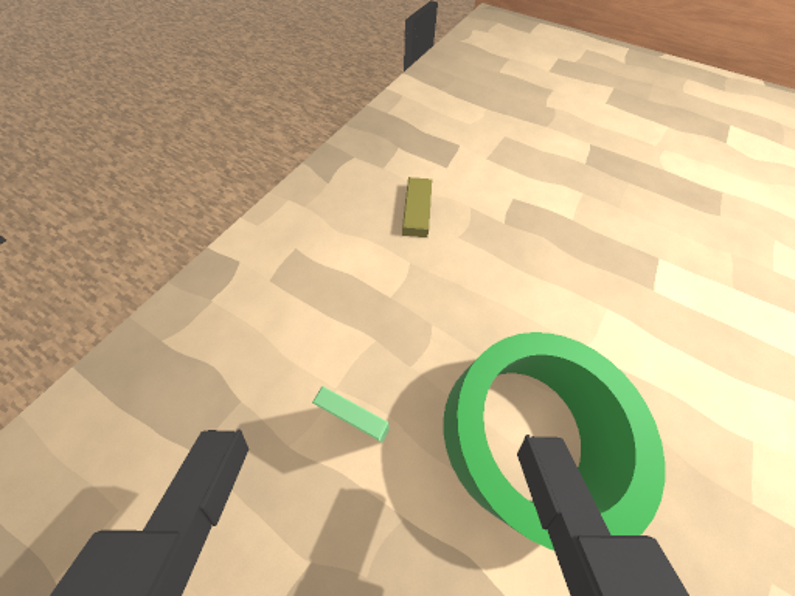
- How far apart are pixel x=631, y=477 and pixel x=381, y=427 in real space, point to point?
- 12.4 cm
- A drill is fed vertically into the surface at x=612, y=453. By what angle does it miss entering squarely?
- 90 degrees
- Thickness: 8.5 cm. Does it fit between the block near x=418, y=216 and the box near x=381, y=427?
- yes
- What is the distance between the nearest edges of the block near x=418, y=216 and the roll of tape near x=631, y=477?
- 11.5 cm
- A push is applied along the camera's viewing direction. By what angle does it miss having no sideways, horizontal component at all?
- 27 degrees
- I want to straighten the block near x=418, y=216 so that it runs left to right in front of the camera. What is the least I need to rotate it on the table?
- 84 degrees
